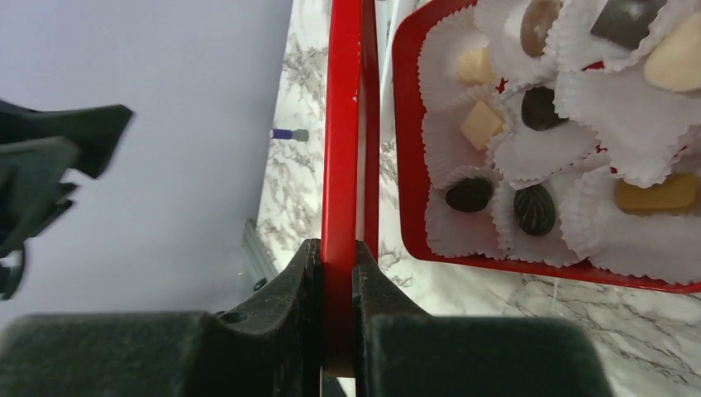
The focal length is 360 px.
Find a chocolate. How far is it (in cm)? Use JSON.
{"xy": [534, 206], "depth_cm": 22.9}
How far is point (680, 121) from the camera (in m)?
0.168
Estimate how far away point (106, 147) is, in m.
0.295
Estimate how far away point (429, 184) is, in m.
0.296
